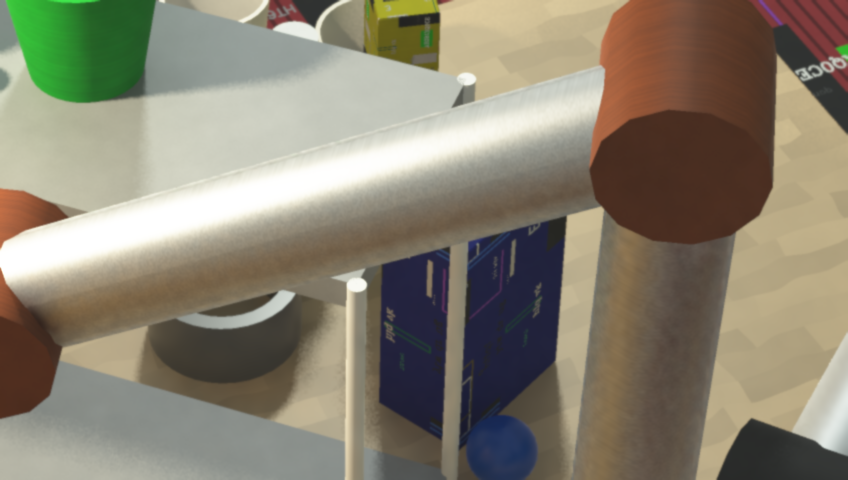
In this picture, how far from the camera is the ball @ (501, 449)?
180 cm

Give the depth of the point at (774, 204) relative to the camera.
201 cm

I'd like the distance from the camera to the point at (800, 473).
110 cm

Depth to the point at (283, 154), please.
155 cm

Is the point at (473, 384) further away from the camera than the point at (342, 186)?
yes

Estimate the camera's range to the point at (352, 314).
149 cm

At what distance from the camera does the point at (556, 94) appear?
118 cm

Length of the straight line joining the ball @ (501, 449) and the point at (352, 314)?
32 cm

